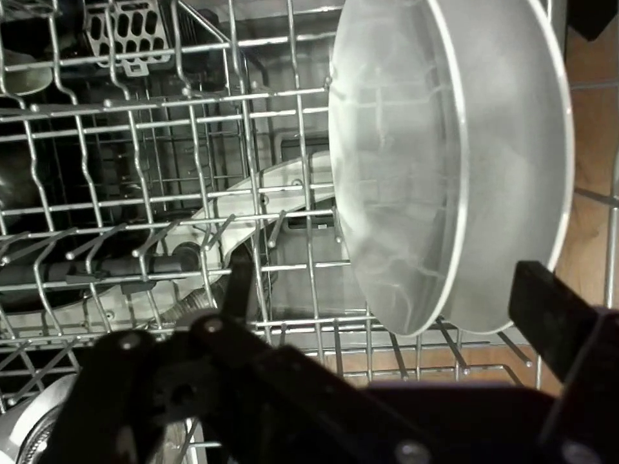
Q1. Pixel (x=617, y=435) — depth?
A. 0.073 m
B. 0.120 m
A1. A

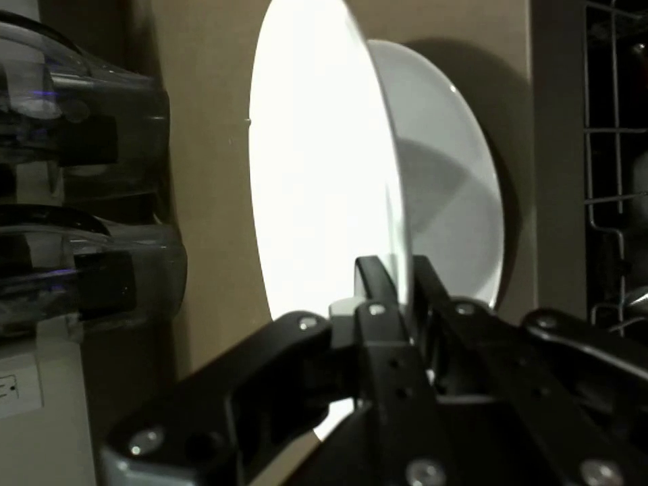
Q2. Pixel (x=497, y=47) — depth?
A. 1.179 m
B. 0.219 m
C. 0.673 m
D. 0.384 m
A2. B

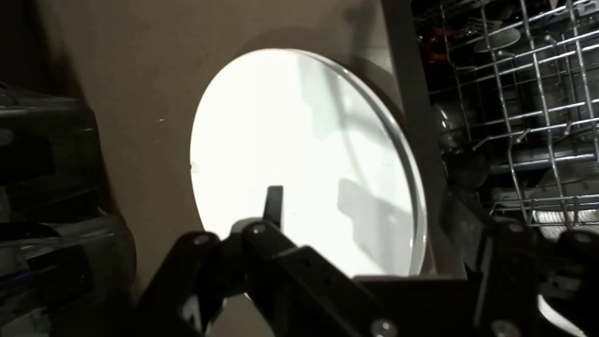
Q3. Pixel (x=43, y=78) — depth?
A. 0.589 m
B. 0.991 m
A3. A

